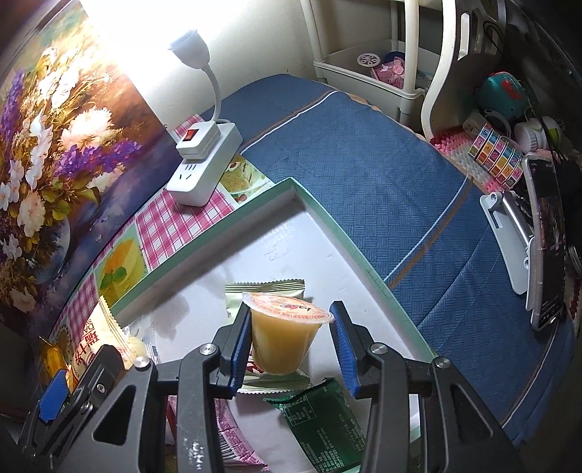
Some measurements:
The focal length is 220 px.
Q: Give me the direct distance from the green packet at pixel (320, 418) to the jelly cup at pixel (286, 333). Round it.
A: About 8 cm apart.
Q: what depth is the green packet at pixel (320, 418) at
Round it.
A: 12 cm or so.
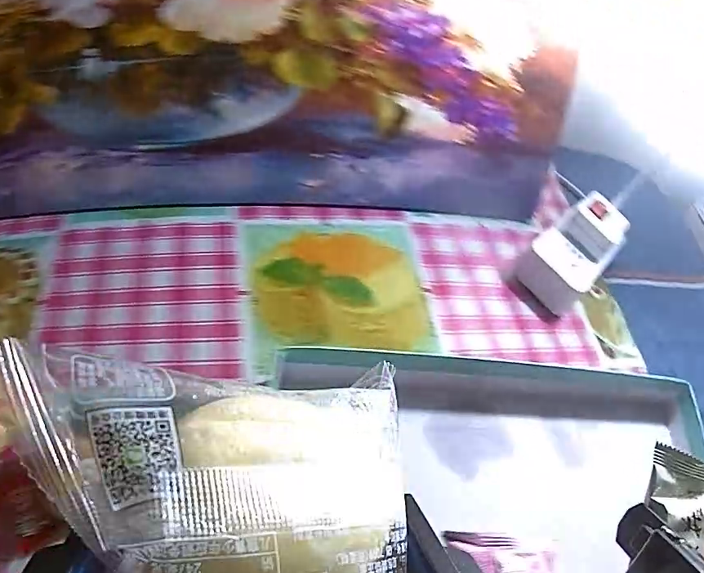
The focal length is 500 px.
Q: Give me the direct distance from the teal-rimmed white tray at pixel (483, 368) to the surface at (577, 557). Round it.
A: About 12 cm apart.
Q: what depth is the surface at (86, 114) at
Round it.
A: 27 cm or so.
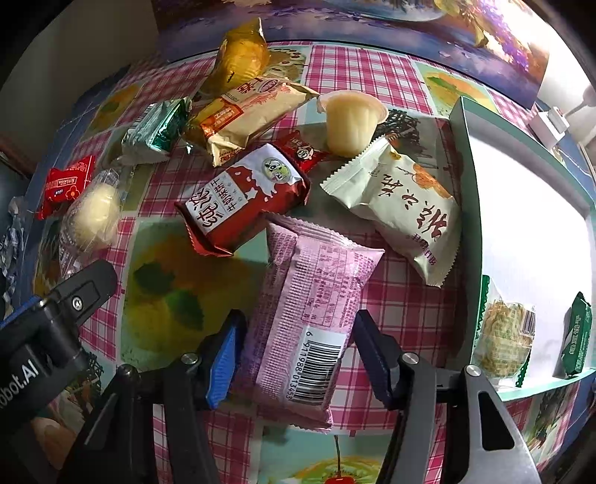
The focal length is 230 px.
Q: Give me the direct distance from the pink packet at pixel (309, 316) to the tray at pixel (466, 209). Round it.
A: About 12 cm apart.
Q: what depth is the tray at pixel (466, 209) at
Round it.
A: 12 cm or so.
